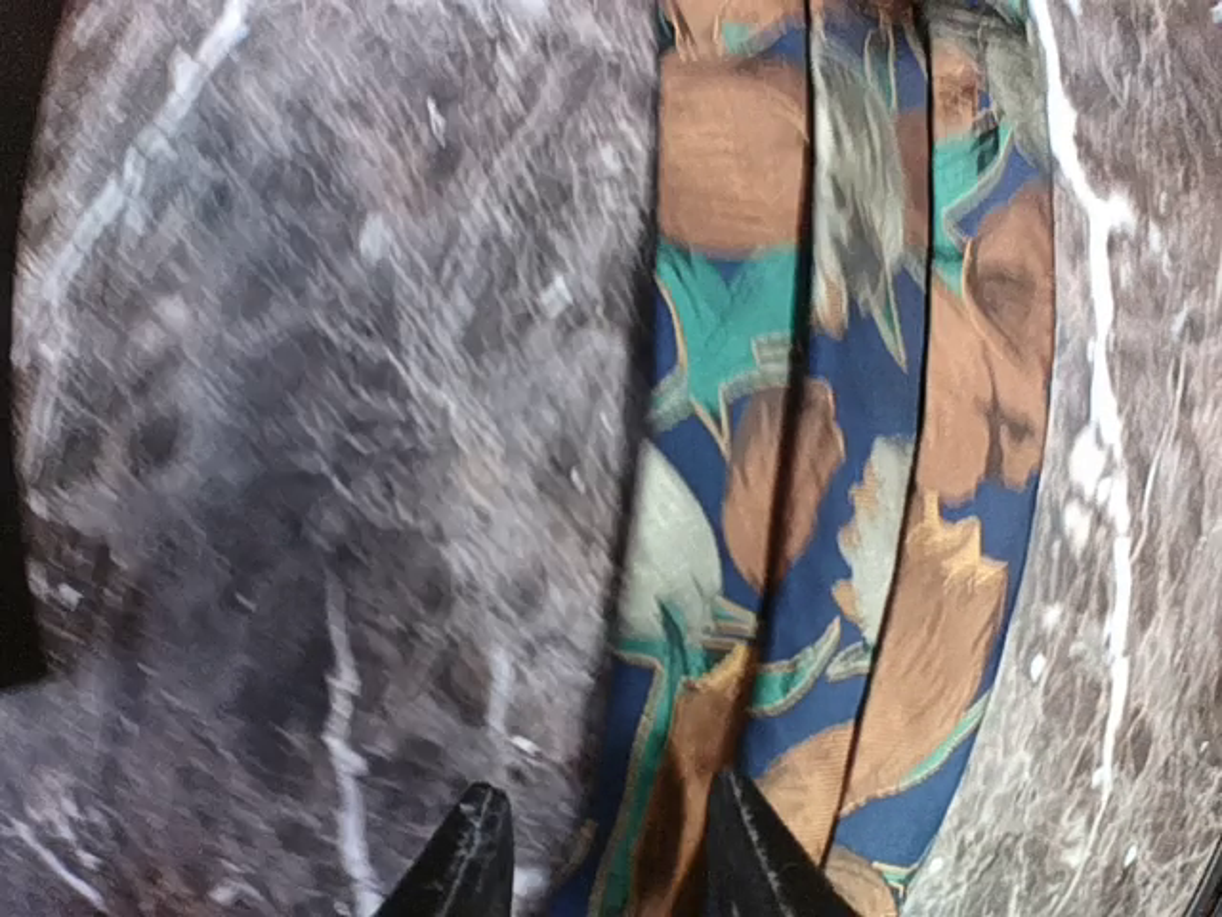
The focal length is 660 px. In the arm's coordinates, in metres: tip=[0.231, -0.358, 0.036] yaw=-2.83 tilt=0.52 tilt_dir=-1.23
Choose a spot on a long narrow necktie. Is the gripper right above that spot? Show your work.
Long narrow necktie: pixel (833, 520)
Going straight down, the gripper lands at: (612, 765)
Offset right in the image ~ 0.040 m
Offset up in the image ~ 0.044 m
Image right, in the arm's axes = (cos(yaw), sin(yaw)) = (cos(-2.83), sin(-2.83)) = (-0.952, -0.307)
Image up, in the arm's axes = (-sin(yaw), cos(yaw)) = (0.307, -0.952)
Move = offset right * image right + offset up * image up = 0.040 * (-0.952, -0.307) + 0.044 * (0.307, -0.952) = (-0.025, -0.054) m
Target = tip + move = (0.231, -0.358) + (-0.025, -0.054) = (0.206, -0.412) m
Distance to move = sqrt((-0.025)**2 + (-0.054)**2) = 0.060 m
Lined up (within 0.02 m)? 0.060 >= 0.02, so no
